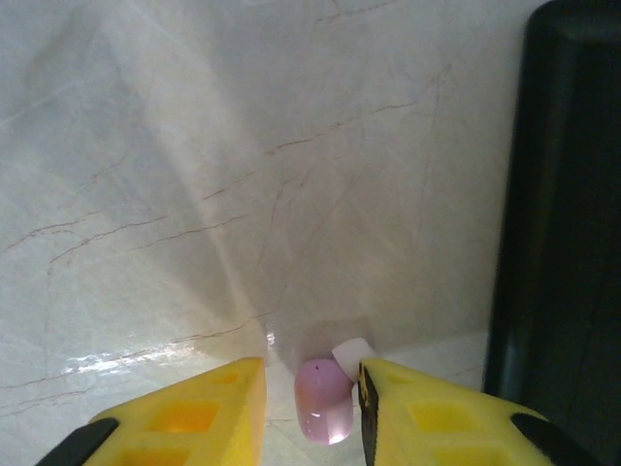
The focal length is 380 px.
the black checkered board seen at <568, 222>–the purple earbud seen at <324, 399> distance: 6.5 cm
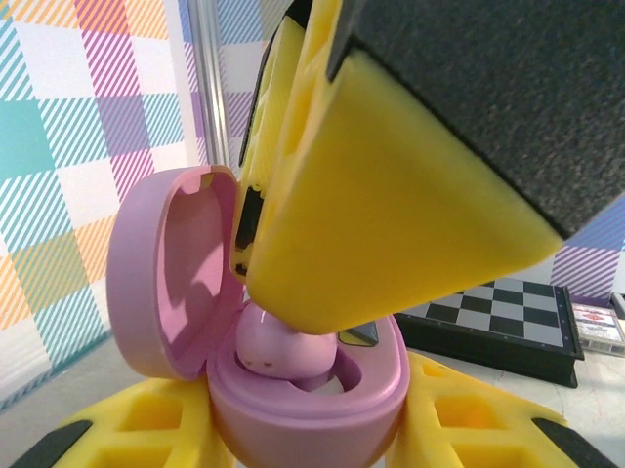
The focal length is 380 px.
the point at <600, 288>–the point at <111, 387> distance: 75.3 cm
